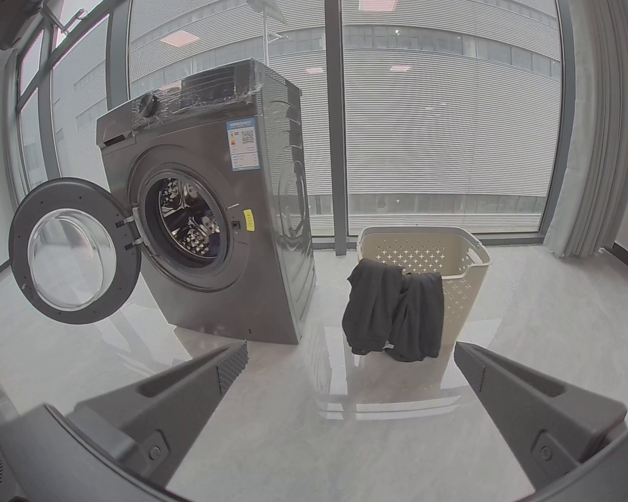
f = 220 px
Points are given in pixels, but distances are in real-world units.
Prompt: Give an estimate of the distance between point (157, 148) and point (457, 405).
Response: 106.9 centimeters

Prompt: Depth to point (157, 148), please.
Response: 48.9 centimeters

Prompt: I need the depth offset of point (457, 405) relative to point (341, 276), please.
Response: -62.2 centimeters

